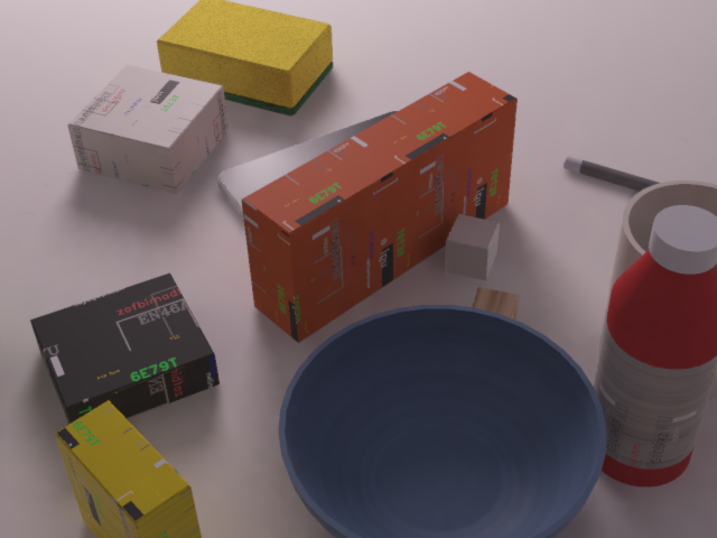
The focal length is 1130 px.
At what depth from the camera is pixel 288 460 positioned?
515 mm

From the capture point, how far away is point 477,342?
1.931 ft

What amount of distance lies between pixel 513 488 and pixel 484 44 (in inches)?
16.23

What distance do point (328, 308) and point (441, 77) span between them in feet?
0.853

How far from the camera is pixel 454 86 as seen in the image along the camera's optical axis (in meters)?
0.671

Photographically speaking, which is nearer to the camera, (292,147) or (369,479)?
(369,479)

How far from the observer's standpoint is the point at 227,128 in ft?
2.561

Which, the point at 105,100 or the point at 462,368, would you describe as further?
the point at 105,100

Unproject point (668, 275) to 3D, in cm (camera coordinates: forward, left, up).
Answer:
(48.1, -13.3, -0.3)

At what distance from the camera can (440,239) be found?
0.683 metres

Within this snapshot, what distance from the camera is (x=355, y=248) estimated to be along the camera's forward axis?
0.626 m

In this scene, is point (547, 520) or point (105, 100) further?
point (105, 100)

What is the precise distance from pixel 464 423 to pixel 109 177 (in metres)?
0.308

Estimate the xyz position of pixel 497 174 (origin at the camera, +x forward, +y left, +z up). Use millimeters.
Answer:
(691, -86, 58)

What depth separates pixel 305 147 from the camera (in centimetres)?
75.4

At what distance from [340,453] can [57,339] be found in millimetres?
167

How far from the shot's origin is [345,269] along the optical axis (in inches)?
24.79
